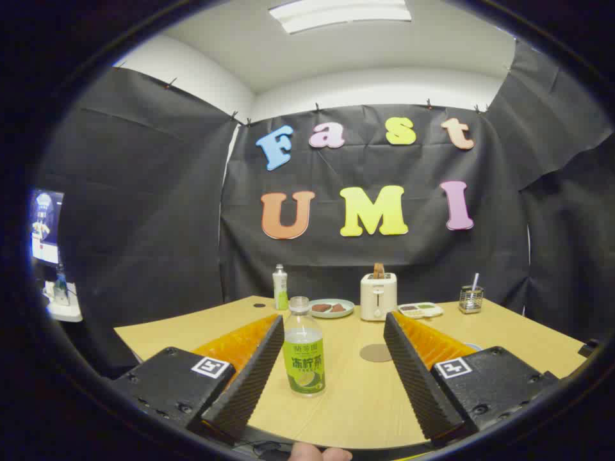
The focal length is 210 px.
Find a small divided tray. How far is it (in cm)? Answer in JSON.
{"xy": [420, 310], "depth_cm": 64.1}
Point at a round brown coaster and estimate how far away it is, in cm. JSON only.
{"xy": [376, 353], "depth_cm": 37.7}
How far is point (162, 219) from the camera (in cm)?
64.7
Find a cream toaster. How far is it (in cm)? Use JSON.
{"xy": [378, 296], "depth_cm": 60.8}
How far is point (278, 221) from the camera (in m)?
1.042
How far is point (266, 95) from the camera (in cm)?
134.0
